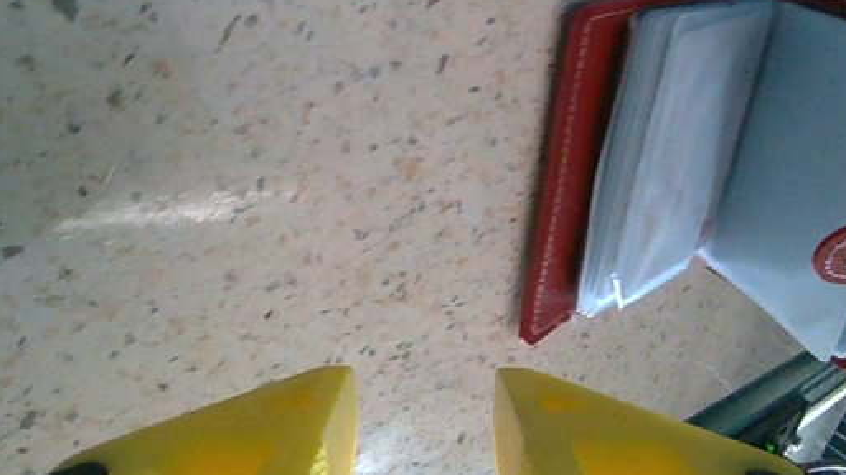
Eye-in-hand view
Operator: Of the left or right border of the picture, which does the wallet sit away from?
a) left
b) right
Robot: a
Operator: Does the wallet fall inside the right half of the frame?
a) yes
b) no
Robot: a
